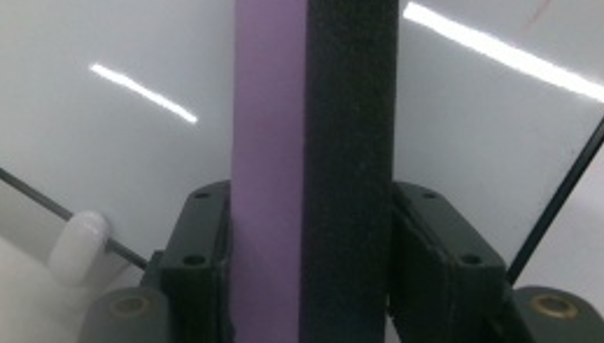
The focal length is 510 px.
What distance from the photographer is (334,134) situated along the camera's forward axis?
77mm

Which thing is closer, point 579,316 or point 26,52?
point 579,316

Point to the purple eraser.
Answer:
[311,122]

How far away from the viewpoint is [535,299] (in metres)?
0.071

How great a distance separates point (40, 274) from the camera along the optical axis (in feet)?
0.517

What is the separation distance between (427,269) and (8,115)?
12.9 centimetres

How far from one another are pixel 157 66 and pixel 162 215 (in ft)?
0.135

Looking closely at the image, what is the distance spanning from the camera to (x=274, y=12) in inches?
2.89

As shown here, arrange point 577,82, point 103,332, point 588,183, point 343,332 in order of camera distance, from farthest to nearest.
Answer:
point 588,183 → point 577,82 → point 343,332 → point 103,332

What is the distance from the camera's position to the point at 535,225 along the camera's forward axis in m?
0.129

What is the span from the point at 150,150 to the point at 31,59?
45 millimetres

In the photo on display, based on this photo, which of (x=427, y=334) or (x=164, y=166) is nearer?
(x=427, y=334)

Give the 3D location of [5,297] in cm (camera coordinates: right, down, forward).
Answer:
(-9.2, 3.9, 14.9)

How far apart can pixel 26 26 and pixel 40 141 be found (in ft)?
0.109

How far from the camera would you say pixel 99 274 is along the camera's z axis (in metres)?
0.146

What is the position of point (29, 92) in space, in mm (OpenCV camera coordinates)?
(-80, -23, 143)

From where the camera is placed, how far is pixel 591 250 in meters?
0.246

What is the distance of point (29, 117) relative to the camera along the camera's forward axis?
14.3cm
